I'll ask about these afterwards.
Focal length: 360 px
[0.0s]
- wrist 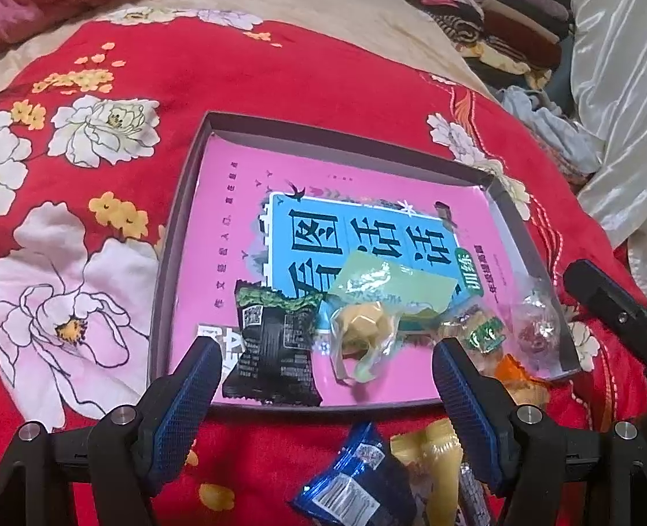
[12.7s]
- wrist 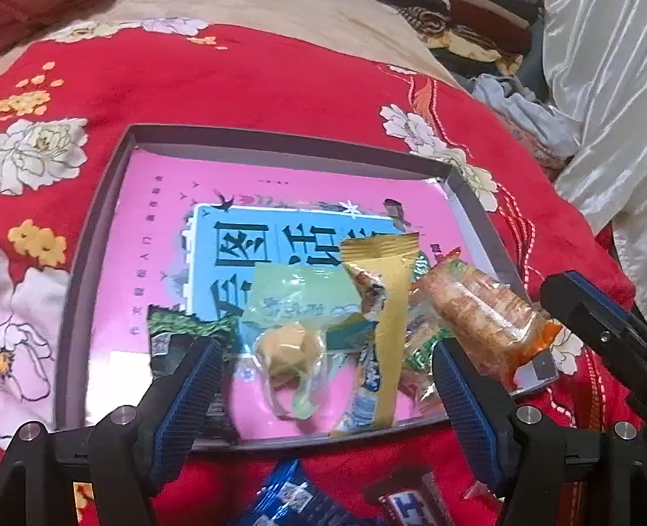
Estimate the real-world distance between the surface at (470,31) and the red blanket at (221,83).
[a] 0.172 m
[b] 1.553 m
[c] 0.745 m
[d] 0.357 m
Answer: b
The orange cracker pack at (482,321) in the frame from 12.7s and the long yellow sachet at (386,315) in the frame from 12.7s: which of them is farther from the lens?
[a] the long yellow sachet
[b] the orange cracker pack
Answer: b
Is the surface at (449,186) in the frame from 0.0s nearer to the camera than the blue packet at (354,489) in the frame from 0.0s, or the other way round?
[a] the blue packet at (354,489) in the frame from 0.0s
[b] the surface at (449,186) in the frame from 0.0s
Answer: a
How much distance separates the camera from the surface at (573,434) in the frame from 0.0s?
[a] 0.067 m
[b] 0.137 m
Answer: a
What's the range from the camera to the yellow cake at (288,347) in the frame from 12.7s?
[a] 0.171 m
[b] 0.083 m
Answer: a
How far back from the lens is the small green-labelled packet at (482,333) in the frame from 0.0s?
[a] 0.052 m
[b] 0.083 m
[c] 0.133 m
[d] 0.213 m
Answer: d
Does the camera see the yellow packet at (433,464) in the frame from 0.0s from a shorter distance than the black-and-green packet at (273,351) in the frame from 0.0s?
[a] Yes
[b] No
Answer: a
